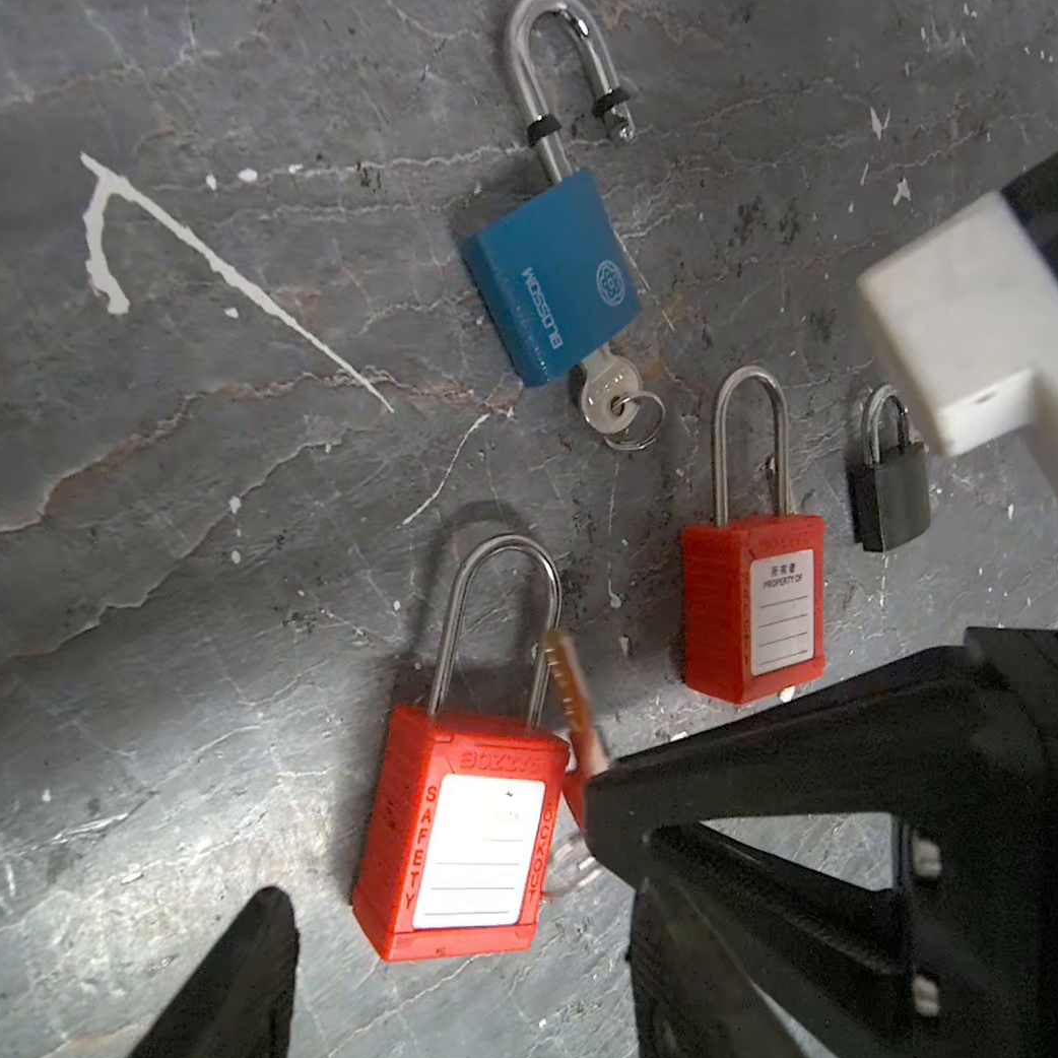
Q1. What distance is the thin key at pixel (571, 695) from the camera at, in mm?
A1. 168mm

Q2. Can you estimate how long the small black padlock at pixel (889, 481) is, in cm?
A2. 5.2cm

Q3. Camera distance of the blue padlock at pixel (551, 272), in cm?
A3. 15.2cm

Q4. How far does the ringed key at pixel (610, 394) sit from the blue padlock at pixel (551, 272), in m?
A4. 0.034m

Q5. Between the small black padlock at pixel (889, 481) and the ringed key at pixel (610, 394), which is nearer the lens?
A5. the ringed key

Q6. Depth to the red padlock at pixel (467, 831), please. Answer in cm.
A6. 14.7cm

